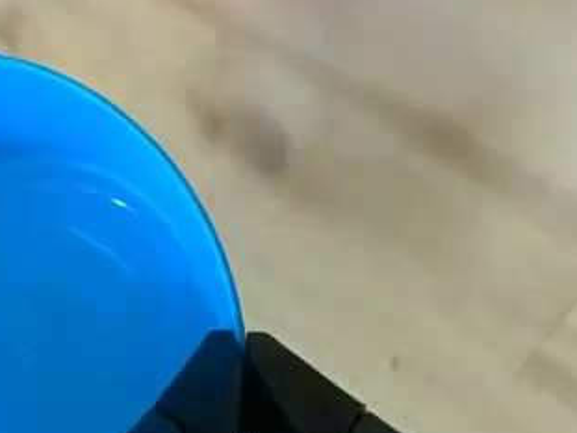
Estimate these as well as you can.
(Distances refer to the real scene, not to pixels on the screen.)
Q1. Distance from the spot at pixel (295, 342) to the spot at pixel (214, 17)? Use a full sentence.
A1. The distance from the spot at pixel (214, 17) to the spot at pixel (295, 342) is 4.4 inches.

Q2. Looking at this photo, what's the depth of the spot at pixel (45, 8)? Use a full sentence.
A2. In camera coordinates, the spot at pixel (45, 8) has a depth of 8.6 inches.

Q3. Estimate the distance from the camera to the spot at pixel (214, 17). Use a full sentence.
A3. By my estimate, the spot at pixel (214, 17) is 8.1 inches from the camera.

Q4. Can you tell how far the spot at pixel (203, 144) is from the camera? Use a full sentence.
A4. The depth at the spot at pixel (203, 144) is 8.1 inches.

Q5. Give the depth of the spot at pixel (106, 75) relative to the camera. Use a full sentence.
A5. The distance between the lens and the spot at pixel (106, 75) is 8.4 inches.

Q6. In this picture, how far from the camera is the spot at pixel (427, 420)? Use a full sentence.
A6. The distance from the camera to the spot at pixel (427, 420) comes out to 7.6 inches.

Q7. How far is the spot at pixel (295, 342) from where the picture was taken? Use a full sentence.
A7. The spot at pixel (295, 342) has a depth from the camera of 7.9 inches.

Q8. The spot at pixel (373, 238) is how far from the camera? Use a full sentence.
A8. The spot at pixel (373, 238) appears at a camera distance of 7.7 inches.

